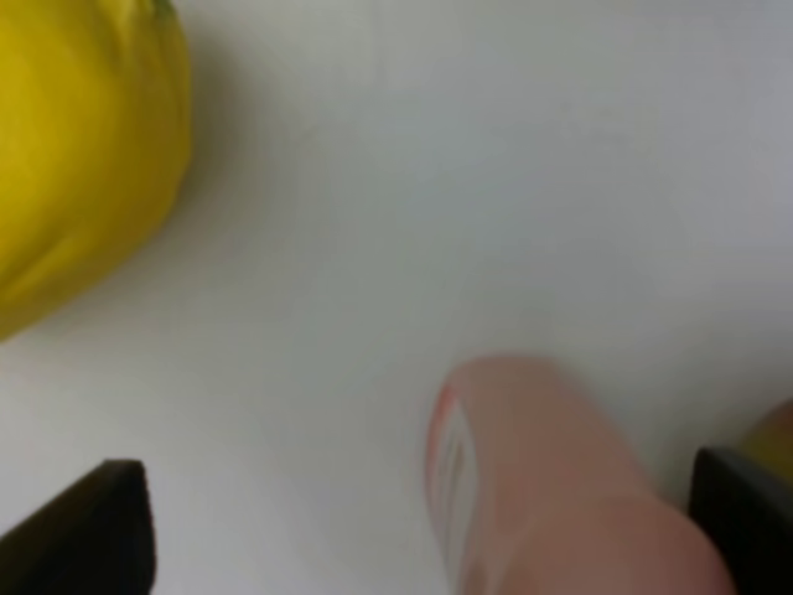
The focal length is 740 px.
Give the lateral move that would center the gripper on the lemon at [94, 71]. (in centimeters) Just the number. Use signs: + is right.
-4.8
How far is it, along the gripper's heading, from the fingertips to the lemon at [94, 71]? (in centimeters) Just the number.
1.5
